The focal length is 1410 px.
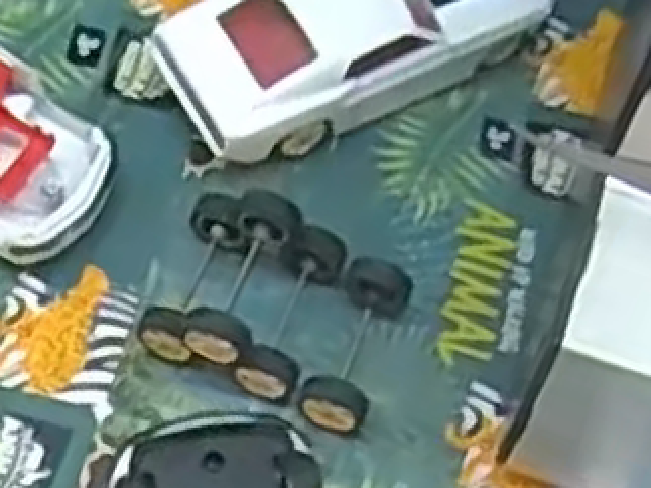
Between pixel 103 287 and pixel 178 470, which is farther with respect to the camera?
pixel 103 287

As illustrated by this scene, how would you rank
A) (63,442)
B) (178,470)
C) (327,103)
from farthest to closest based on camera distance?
(327,103) > (63,442) > (178,470)

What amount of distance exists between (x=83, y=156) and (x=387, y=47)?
0.334ft

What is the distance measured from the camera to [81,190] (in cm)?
42.9

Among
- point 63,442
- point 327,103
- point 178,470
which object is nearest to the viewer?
point 178,470

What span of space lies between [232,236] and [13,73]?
87 mm

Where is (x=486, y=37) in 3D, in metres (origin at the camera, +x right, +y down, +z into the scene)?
(0.052, -0.067, 0.465)

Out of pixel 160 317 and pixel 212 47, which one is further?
pixel 212 47

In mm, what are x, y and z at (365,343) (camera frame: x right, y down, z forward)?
(12, 30, 425)

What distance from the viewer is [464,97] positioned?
1.575 ft

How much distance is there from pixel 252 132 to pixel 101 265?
6.2cm

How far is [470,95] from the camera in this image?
18.93 inches

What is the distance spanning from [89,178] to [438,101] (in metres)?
0.123

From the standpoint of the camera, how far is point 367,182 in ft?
1.499

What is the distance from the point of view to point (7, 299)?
423 mm

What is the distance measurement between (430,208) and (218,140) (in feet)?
0.234

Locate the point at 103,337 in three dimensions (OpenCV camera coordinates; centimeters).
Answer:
(-6.7, 2.8, 42.2)

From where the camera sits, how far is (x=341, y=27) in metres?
0.446

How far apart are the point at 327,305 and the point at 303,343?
0.61 inches

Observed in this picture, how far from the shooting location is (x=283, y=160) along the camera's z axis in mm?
456

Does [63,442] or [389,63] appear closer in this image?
[63,442]

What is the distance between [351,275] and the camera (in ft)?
1.397

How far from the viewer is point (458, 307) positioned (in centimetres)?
43.6
